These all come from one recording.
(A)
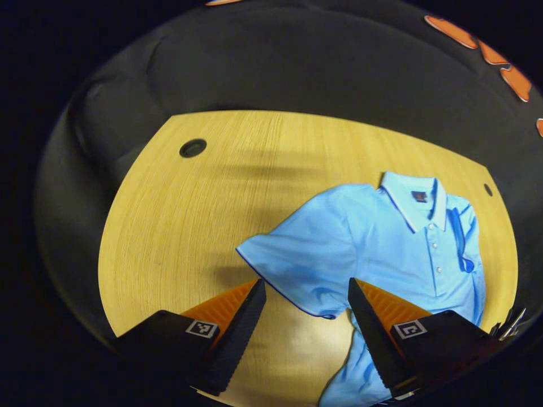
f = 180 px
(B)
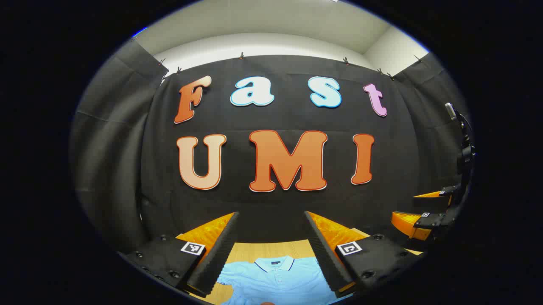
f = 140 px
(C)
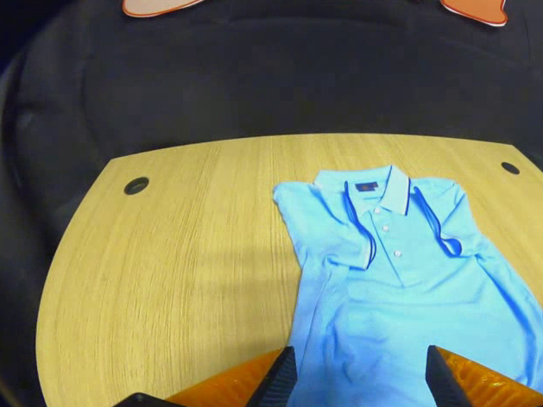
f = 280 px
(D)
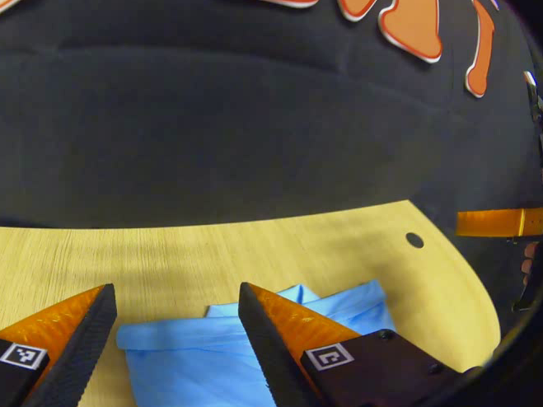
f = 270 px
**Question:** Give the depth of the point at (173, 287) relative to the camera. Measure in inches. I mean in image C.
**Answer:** 13 inches, roughly.

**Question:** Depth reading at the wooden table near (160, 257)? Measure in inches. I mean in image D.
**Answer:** Around 14 inches.

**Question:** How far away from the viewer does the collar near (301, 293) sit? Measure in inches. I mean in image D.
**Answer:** Looks like 14 inches.

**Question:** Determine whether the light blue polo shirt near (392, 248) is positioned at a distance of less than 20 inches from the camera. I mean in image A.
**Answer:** Yes

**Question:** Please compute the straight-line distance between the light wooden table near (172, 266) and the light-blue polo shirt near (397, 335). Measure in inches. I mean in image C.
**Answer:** Just about 12 inches.

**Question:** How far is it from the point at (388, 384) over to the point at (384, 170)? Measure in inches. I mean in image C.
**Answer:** Roughly 16 inches in a straight line.

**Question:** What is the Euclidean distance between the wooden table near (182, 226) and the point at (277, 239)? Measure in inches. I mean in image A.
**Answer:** About 5 inches.

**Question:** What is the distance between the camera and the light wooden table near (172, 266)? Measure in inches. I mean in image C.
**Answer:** The light wooden table near (172, 266) sits about 14 inches away.

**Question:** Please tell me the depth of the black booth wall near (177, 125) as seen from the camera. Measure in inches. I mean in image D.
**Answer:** Around 10 inches.

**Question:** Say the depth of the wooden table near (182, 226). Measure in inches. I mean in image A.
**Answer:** Around 9 inches.

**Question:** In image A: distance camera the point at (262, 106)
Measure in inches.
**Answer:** Maybe 14 inches.

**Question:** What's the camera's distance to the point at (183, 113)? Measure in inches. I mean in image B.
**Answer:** It's 28 inches away.

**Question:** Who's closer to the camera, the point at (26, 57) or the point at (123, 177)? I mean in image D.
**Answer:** Should be the point at (26, 57).

